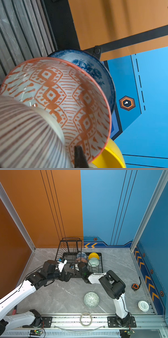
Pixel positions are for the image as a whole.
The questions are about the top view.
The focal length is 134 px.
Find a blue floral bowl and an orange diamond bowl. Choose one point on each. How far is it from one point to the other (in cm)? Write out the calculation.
Blue floral bowl: pixel (88, 65), depth ≈ 20.5 cm
Orange diamond bowl: pixel (63, 94), depth ≈ 16.4 cm
Difference across the image ≈ 5.2 cm
Depth difference = 20.5 − 16.4 = 4.1 cm
Distance = √(difference across the image² + depth difference²) = √(5.2² + 4.1²) = 6.6 cm
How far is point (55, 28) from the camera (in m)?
0.24
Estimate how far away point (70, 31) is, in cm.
23.4
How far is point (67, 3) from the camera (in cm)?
22.1
